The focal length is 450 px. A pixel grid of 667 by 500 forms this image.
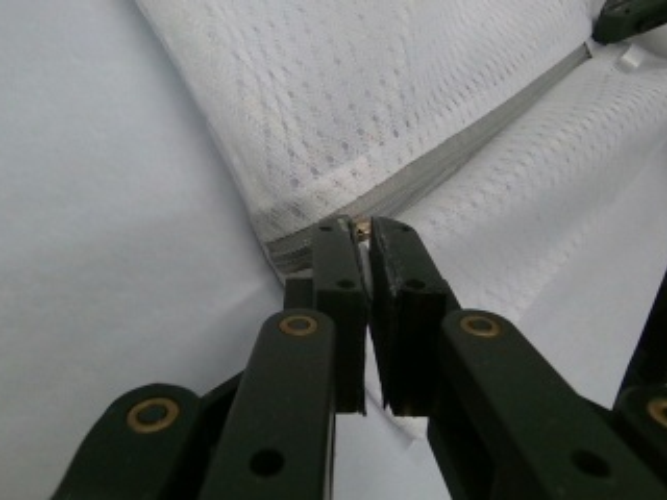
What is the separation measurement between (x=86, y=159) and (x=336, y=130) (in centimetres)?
7.1

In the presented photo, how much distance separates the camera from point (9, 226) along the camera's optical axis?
0.305 feet

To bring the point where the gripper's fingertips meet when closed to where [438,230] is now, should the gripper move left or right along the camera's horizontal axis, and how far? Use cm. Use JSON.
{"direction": "right", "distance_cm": 3.1}

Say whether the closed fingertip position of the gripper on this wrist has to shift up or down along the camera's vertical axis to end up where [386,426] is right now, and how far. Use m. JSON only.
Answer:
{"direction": "down", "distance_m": 0.047}

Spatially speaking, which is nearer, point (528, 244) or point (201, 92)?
point (201, 92)

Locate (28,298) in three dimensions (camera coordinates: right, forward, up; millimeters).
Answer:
(-65, 93, -10)

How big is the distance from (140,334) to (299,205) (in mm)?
52

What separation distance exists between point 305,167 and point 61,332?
0.07 metres

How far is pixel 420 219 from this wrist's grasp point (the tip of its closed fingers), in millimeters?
53

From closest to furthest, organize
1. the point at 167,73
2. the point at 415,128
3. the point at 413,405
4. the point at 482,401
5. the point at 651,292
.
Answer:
1. the point at 482,401
2. the point at 413,405
3. the point at 167,73
4. the point at 415,128
5. the point at 651,292

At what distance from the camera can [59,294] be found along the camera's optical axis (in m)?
0.10

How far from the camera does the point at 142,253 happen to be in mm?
108

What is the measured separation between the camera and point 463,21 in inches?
7.82

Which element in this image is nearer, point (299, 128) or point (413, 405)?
point (413, 405)

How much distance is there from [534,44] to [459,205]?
12.2 cm

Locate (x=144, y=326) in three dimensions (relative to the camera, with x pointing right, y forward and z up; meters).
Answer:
(-0.045, 0.105, -0.018)

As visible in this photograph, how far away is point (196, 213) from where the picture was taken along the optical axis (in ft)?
0.39

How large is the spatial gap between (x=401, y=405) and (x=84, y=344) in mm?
69

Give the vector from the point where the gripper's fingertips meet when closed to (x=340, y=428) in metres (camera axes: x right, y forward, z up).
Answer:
(-0.003, 0.019, -0.045)

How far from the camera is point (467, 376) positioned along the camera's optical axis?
6.4cm

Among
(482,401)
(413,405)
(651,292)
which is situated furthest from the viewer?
(651,292)

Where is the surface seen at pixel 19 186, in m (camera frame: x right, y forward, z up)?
(-0.069, 0.095, 0.014)

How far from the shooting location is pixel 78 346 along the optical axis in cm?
9.6

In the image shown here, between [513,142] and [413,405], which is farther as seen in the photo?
[513,142]

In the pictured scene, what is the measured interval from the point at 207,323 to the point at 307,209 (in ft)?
0.13

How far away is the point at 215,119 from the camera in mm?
123

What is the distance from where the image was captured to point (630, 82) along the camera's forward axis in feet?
0.81
